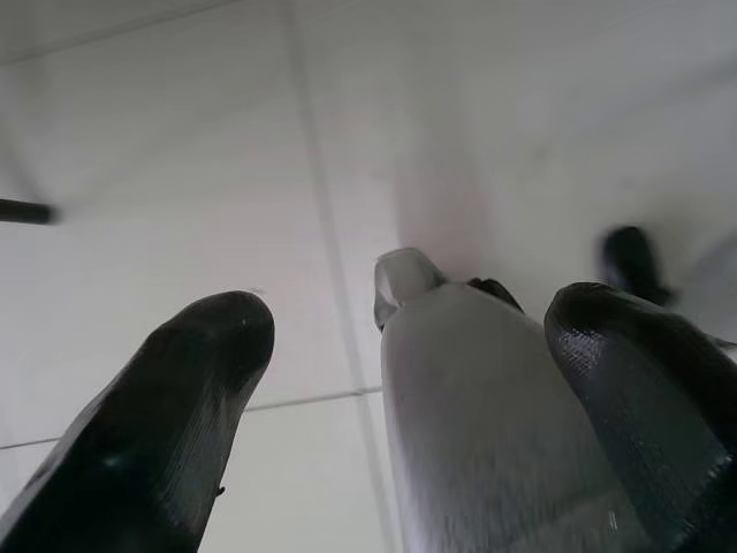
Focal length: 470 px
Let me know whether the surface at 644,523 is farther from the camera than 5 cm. yes
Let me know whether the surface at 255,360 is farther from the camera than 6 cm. yes
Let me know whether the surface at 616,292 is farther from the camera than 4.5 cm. yes
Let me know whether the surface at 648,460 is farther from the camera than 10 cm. no
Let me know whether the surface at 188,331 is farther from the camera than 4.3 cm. yes
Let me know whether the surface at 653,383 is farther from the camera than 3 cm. yes
